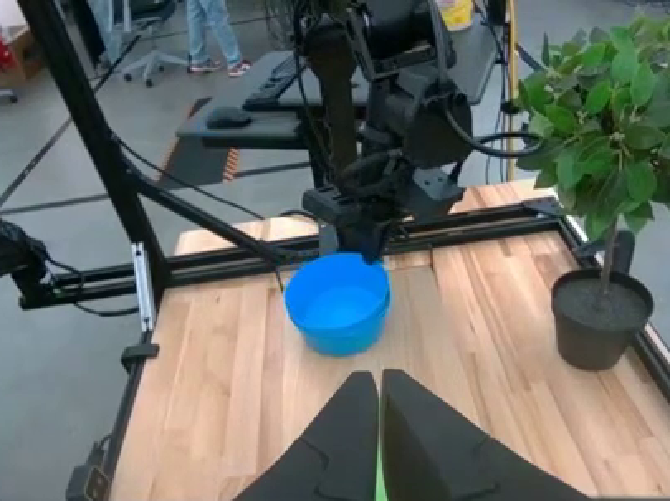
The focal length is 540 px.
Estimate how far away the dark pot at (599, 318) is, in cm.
71.1
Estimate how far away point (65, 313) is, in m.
2.338
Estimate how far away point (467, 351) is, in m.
0.779
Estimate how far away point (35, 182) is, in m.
3.327
